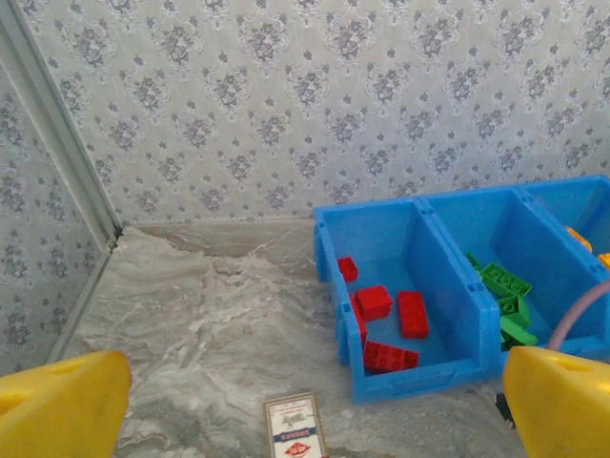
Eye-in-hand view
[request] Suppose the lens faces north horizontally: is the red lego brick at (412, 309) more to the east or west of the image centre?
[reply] east
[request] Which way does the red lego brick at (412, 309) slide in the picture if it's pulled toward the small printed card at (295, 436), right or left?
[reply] left
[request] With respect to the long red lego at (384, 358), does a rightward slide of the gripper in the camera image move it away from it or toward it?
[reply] toward it
